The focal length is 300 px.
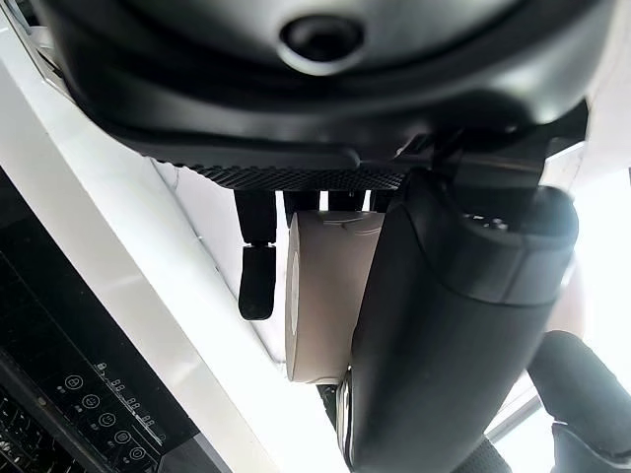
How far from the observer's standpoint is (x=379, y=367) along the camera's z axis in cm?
7.6

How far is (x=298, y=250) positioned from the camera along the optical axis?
4.22 inches

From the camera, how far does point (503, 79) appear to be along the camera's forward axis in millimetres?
47

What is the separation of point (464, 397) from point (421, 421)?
0.013m

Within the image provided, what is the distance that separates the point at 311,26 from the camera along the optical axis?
4.5 cm

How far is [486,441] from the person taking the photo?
0.333 feet

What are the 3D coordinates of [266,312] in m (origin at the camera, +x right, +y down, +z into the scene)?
(-0.031, 0.032, 0.147)

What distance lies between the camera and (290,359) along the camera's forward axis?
111 millimetres

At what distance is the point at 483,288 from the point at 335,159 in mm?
38

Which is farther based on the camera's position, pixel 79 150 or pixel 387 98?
pixel 79 150

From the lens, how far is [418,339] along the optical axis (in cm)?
6.6

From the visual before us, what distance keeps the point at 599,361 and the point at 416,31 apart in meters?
0.120

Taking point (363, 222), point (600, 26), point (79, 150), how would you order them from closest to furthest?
point (600, 26), point (363, 222), point (79, 150)

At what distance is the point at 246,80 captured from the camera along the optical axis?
51 mm

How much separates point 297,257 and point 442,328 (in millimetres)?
59

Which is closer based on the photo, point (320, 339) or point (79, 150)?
point (320, 339)

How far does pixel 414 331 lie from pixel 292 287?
0.061m

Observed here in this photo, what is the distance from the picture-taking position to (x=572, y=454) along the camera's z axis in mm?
97

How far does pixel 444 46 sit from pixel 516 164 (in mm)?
23

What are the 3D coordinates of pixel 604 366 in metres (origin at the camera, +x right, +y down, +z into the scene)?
(0.094, 0.040, 0.101)

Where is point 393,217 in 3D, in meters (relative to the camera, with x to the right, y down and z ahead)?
(0.014, -0.007, 0.066)

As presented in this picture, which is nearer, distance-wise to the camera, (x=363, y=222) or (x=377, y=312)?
(x=377, y=312)

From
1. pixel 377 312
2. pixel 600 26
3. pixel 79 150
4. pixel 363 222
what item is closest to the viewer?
pixel 600 26
